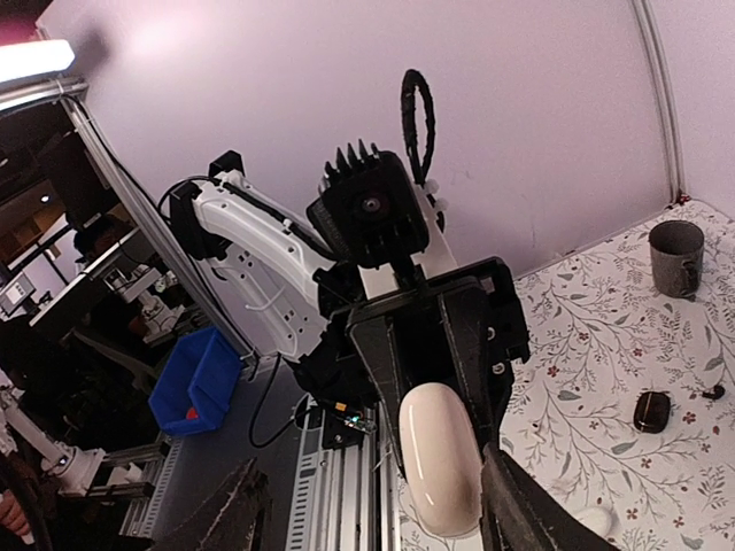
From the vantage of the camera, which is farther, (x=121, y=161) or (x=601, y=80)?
(x=121, y=161)

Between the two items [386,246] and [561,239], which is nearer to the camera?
[386,246]

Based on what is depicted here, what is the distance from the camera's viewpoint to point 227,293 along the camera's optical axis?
803 mm

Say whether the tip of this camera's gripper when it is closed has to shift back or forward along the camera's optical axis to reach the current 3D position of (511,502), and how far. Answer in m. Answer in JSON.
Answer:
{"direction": "back", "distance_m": 0.022}

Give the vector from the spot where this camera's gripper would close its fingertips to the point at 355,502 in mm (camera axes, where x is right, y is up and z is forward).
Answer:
(-20, -260, 379)

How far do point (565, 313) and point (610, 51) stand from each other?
48.2 centimetres

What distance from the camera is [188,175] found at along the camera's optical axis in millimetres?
661

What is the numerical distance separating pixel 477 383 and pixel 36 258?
3335mm

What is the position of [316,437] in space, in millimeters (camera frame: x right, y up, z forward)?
(-87, -272, 606)

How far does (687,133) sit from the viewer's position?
0.548 m

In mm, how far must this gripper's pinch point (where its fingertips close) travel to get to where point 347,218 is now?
103

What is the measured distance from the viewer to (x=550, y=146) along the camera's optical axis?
2.078 feet

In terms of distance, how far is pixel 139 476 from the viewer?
706mm

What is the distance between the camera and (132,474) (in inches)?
27.53

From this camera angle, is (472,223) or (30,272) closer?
(472,223)

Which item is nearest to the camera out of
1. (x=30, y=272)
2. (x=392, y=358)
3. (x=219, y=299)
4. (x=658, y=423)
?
(x=392, y=358)

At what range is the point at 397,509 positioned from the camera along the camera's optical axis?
44.0cm

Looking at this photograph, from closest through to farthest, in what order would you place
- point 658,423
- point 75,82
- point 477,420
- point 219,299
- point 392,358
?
1. point 477,420
2. point 392,358
3. point 658,423
4. point 75,82
5. point 219,299

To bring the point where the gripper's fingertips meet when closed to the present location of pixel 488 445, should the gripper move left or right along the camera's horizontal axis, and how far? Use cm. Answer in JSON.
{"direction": "right", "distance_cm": 3.3}

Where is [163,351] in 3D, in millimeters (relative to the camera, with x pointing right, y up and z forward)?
(-784, -300, 1338)

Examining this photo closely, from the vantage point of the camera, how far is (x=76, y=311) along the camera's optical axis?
720 millimetres

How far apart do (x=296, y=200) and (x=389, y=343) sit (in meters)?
0.561

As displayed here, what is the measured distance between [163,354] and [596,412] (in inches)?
56.31

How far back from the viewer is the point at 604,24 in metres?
0.511

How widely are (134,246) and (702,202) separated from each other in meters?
1.228

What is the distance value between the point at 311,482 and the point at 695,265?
2.114 ft

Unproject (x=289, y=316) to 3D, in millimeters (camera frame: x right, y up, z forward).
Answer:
(-107, -58, 521)
